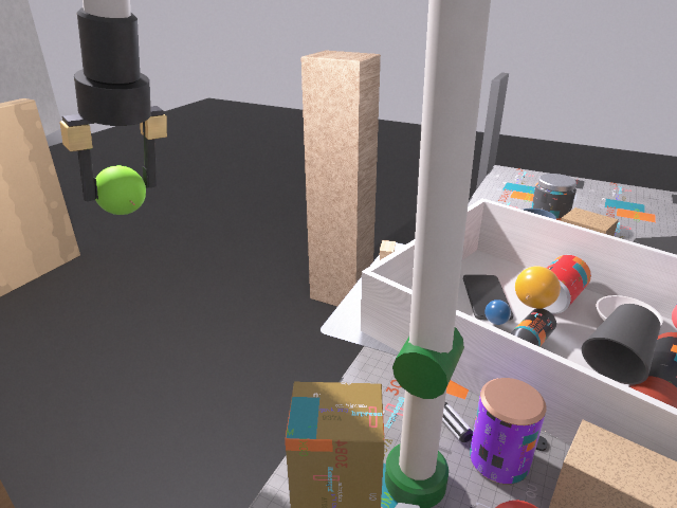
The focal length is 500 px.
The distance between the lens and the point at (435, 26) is 355 millimeters.
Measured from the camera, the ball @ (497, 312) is 850 millimeters away.
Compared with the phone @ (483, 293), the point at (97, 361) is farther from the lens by 1215 millimeters.
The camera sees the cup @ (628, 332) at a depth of 658 millimeters.
